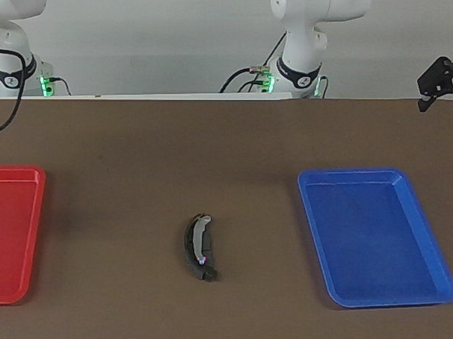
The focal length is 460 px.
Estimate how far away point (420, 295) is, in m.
0.924
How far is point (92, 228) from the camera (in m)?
1.012
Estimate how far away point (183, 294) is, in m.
0.925
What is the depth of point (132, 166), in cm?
111.2
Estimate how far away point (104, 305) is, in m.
0.909
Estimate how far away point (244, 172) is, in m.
1.107
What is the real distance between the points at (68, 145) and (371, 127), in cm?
78.6
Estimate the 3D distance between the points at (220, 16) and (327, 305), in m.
1.236
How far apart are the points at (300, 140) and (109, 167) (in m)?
0.488
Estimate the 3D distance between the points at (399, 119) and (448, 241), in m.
0.369
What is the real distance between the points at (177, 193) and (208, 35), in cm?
99.3
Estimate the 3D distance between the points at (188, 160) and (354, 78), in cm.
128.8
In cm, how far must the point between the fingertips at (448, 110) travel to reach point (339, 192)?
34.5
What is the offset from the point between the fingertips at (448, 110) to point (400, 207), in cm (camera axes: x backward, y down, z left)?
-28.9, 17.6, -7.2
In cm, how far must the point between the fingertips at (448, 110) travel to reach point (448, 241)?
38.0
